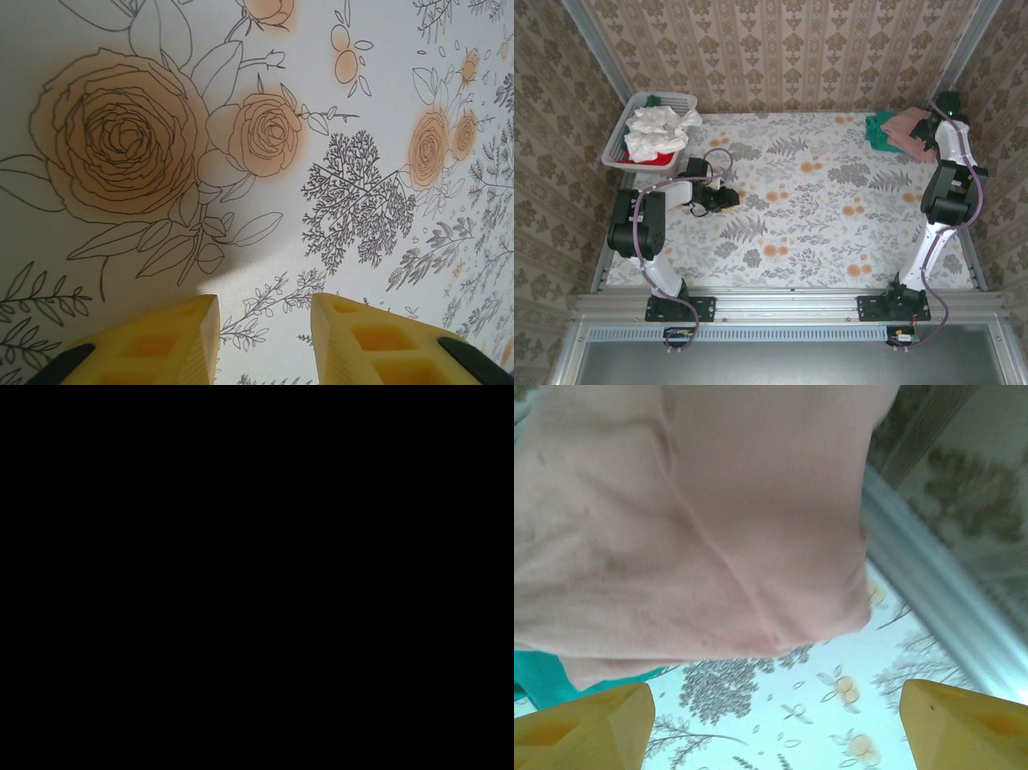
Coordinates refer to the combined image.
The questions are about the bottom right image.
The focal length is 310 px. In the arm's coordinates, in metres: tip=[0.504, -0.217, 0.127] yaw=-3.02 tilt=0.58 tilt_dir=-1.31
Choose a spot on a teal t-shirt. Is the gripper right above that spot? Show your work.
Teal t-shirt: pixel (538, 677)
Where the gripper would land: (791, 655)
Offset right in the picture ≈ -0.148 m
Offset up in the picture ≈ -0.009 m
Picture right, in the arm's axes = (cos(yaw), sin(yaw)) = (cos(-3.02), sin(-3.02)) = (-0.993, -0.121)
Picture up, in the arm's axes = (-sin(yaw), cos(yaw)) = (0.121, -0.993)
Move = offset right * picture right + offset up * picture up = -0.148 * (-0.993, -0.121) + (-0.009) * (0.121, -0.993) = (0.146, 0.027) m
Target = tip + move = (0.504, -0.217) + (0.146, 0.027) = (0.650, -0.190) m
Length of the move = sqrt(0.146^2 + 0.027^2) = 0.148 m
Lined up (within 0.02 m)? 0.148 >= 0.02, so no
